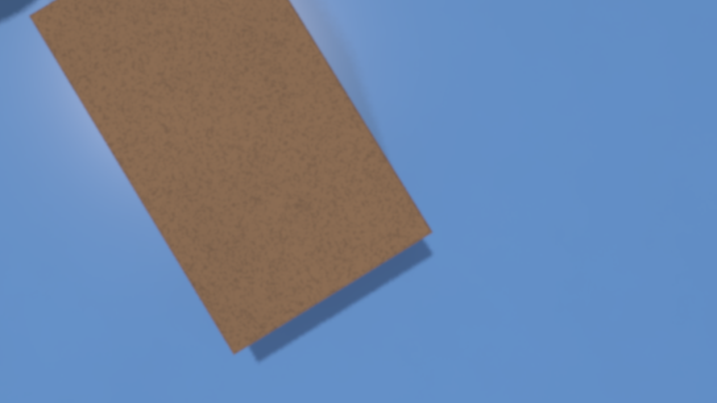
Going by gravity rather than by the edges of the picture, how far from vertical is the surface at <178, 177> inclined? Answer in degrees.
90 deg
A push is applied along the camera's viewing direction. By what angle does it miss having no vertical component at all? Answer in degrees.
86 deg
